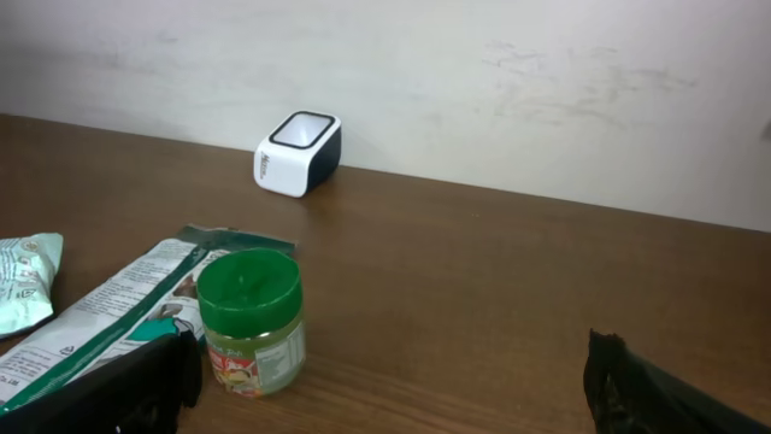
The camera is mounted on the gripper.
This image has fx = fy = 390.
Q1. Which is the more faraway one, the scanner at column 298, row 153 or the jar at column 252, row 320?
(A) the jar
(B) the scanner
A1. (B)

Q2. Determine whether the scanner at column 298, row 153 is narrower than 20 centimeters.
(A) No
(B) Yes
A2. (B)

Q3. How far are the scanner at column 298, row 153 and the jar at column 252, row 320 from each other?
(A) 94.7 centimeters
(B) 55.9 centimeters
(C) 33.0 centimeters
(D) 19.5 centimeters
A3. (C)

